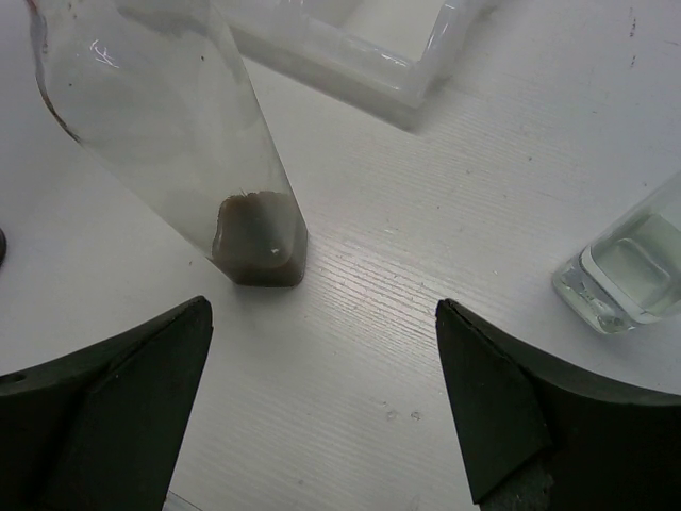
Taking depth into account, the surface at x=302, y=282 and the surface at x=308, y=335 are 3.8cm apart.
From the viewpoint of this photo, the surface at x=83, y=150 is 34.7cm away.
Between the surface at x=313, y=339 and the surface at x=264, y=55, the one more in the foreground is the surface at x=313, y=339.
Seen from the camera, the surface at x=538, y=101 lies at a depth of 32.9cm.
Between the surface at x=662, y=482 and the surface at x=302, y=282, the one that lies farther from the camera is the surface at x=302, y=282.
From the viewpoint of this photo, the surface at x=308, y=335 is 28.1cm away.
